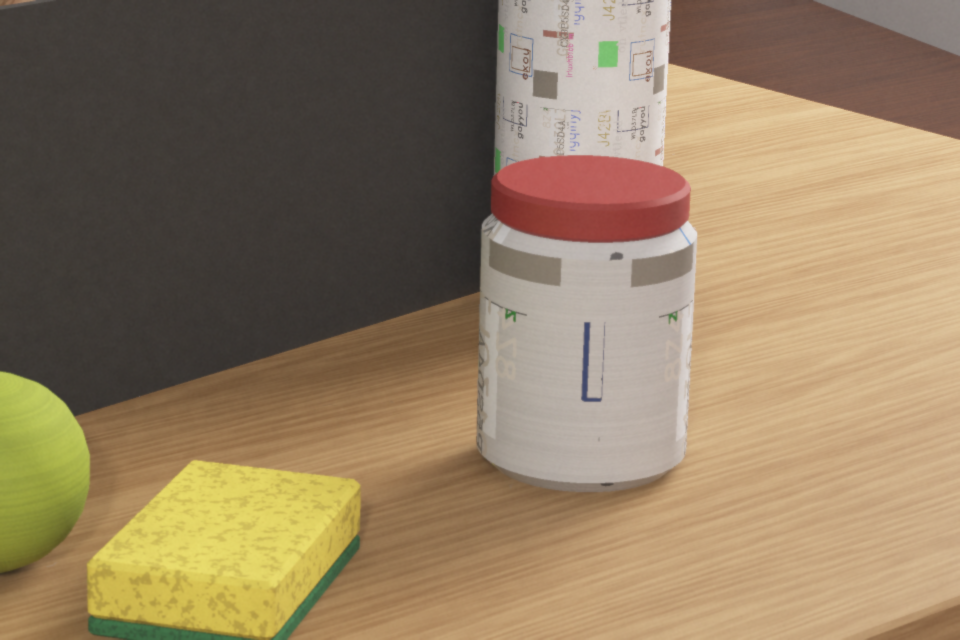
- closest between the jar at column 585, row 322 and the spot at column 468, row 342: jar at column 585, row 322
- closest between the spot at column 178, row 104 and the sponge at column 225, row 556: sponge at column 225, row 556
- sensor-to-spot at column 115, row 438 distance (centimeters): 109.4
- the spot at column 638, row 191 z distance from camera (centimeters): 103.4
- range to the spot at column 481, row 446 (centimeters): 106.9
- the spot at column 608, row 590 depth from viewpoint (centimeters): 96.3
- spatial distance the spot at column 468, row 342 to the jar at column 585, row 322 (centimeters): 20.0
- the spot at column 553, row 344 distance from viewpoint (centimeters): 102.9
